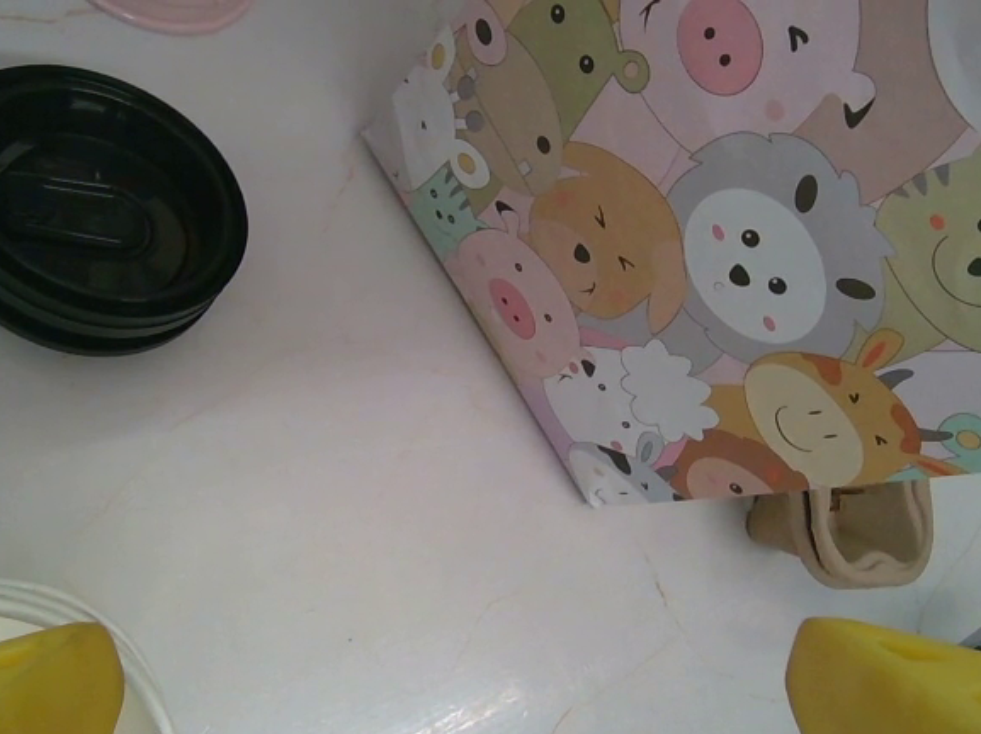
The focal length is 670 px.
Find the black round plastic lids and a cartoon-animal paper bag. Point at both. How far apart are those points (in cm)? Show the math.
Black round plastic lids: pixel (84, 204), depth ≈ 21.9 cm
Cartoon-animal paper bag: pixel (696, 289), depth ≈ 21.4 cm
Offset in the image plane ≈ 20.2 cm
Depth offset = 21.9 - 21.4 = 0.5 cm
Straight-line distance = √(offset in the image plane² + depth offset²) = √(20.2² + 0.5²) = 20.2 cm
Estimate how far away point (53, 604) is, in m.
0.219
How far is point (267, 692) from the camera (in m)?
0.248
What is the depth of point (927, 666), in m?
0.074
